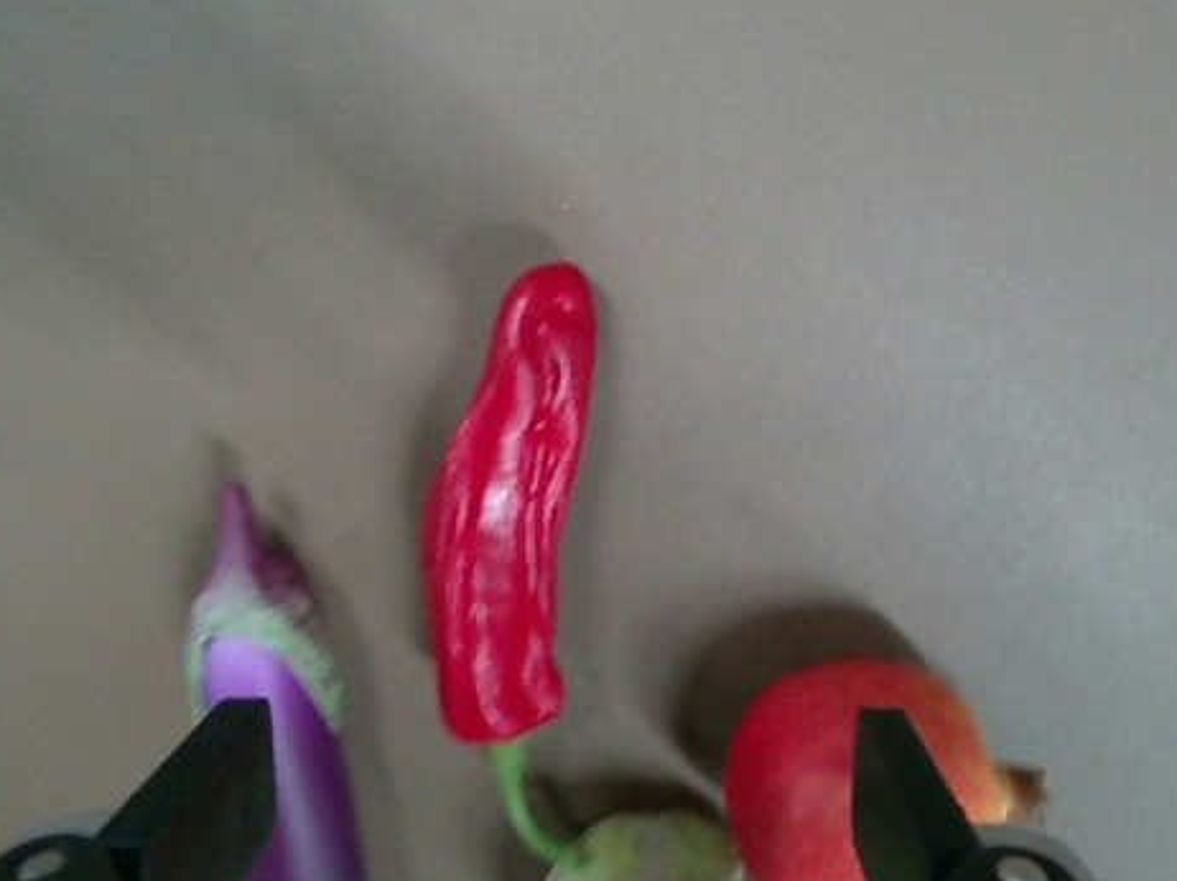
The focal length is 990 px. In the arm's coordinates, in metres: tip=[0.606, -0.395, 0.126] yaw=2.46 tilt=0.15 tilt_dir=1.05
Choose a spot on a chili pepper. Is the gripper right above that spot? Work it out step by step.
Chili pepper: at (498, 500)
Spot straight below the gripper: (581, 499)
Error right in the image ≈ -0.021 m
Error up in the image ≈ 0.012 m
Image right, in the arm's axes = (cos(yaw), sin(yaw)) = (cos(2.46), sin(2.46)) = (-0.777, 0.630)
Image up, in the arm's axes = (-sin(yaw), cos(yaw)) = (-0.630, -0.777)
Move = error right · image right + error up · image up = -0.021 · (-0.777, 0.630) + 0.012 · (-0.630, -0.777) = (0.009, -0.023) m
Target = tip + move = (0.606, -0.395) + (0.009, -0.023) = (0.615, -0.418) m
Length of the move = √(0.009² + (-0.023)²) = 0.025 m
Lined up (within 0.02 m)? 0.025 ≥ 0.02, so no
